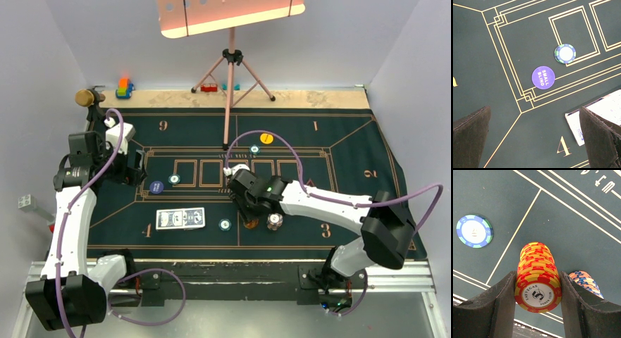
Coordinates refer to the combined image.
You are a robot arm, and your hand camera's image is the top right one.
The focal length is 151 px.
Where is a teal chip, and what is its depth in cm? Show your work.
Position in the image: (565, 53)
Endpoints: (554, 53), (575, 53)
Apparent size = 575 − 554 = 21 px
Real size ≈ 4.4 cm
Distance from the camera = focal length × real size ÷ apparent size = 151 × 4.4 ÷ 21 = 31.6 cm
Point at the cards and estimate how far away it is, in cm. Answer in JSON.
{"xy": [616, 106], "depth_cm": 30.7}
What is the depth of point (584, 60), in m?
0.316
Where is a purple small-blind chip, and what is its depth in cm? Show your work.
Position in the image: (543, 78)
Endpoints: (531, 77), (555, 77)
Apparent size = 555 − 531 = 24 px
Real size ≈ 4.7 cm
Distance from the camera = focal length × real size ÷ apparent size = 151 × 4.7 ÷ 24 = 29.6 cm
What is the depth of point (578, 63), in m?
0.315
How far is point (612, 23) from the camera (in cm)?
31.9
